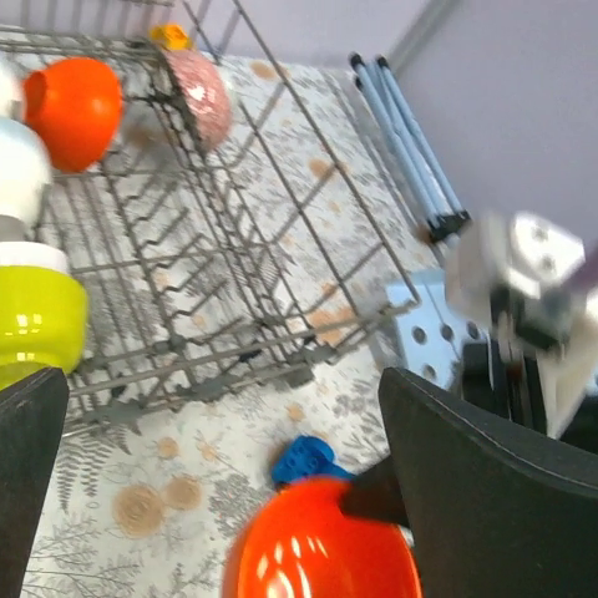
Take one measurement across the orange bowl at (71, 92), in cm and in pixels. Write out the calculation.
True size ≈ 10.3 cm
Opposite edges: (71, 57), (76, 172)
Size in the image = sqrt((76 - 71)^2 + (172 - 57)^2) = 115 px
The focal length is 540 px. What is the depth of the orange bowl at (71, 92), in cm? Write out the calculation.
Depth = focal length * true size / size in the image = 540 * 10.3 / 115 = 48.4 cm
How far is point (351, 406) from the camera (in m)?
0.565
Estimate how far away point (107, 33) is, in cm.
68.5
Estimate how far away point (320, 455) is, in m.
0.486
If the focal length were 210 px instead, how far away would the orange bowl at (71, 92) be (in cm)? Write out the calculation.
Depth = focal length * true size / size in the image = 210 * 10.3 / 115 = 18.8 cm
